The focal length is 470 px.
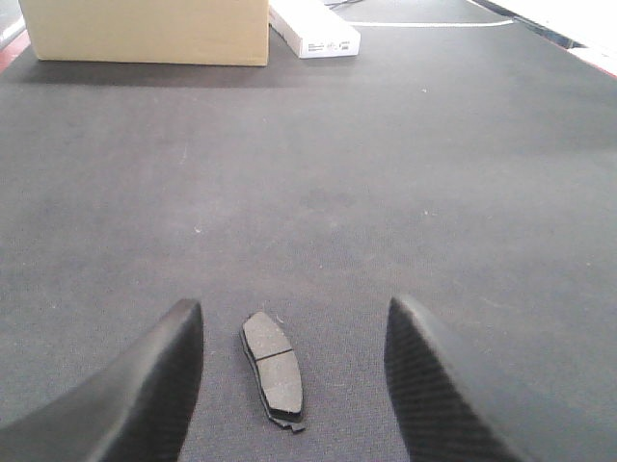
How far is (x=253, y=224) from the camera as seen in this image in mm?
555

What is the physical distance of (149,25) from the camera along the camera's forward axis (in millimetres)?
926

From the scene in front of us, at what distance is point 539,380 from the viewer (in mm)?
403

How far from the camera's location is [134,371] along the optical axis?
82 mm

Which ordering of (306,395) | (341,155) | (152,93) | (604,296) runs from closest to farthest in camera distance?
(306,395)
(604,296)
(341,155)
(152,93)

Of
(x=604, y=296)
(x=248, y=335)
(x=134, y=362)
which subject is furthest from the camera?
(x=604, y=296)

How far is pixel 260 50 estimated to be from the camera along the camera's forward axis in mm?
977

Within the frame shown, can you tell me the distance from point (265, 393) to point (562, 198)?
0.488 meters

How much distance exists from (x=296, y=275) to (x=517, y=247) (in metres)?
0.258

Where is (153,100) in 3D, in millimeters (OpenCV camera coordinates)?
(-250, -191, 830)

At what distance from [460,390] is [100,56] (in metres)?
1.026

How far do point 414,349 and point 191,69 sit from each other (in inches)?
37.25

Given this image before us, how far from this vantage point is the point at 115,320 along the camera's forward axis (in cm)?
43.0

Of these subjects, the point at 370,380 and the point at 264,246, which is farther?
the point at 264,246

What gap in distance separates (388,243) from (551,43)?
1.006 metres

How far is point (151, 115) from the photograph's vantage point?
30.78 inches

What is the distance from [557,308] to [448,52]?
829 millimetres

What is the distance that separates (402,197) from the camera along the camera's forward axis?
618mm

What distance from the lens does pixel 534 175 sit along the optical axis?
2.245 feet

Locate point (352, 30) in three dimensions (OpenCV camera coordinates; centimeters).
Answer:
(12.4, -40.9, 108.5)

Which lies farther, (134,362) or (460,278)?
(460,278)

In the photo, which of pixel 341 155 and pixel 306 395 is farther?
pixel 341 155

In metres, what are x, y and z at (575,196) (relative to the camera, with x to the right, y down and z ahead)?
(0.371, -0.018, 0.642)
